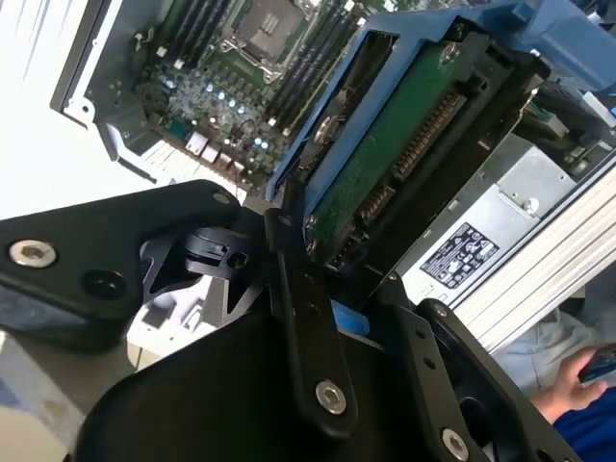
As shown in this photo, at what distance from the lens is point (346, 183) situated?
4.86 inches

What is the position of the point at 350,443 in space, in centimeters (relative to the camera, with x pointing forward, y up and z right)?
(6.7, -3.8, 0.8)

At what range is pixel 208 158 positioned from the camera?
44.5 centimetres

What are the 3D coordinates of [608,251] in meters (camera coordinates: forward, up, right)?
(0.385, -0.023, 0.309)

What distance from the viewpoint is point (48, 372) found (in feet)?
0.20

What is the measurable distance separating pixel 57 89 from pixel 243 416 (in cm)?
33.1

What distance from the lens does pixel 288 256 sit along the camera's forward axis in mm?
101

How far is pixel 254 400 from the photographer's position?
6.8cm

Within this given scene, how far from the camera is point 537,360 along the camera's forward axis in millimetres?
865

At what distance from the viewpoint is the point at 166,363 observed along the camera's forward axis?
67 millimetres

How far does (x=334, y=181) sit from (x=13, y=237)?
91 mm

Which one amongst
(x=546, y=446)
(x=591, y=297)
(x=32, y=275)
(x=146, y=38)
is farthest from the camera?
(x=591, y=297)

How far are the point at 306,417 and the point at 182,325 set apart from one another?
0.61 m

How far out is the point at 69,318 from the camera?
63 mm

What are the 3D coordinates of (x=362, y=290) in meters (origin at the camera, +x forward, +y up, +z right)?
(0.117, -0.019, 0.017)

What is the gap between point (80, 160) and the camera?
330 mm

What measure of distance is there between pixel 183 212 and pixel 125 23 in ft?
1.01

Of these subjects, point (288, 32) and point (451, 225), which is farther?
point (288, 32)

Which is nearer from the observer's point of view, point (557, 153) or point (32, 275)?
point (32, 275)

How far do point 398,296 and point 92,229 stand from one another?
0.287 ft

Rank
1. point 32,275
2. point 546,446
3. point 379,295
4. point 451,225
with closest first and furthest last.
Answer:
point 32,275 < point 546,446 < point 379,295 < point 451,225

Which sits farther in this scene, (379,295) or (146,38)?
(146,38)
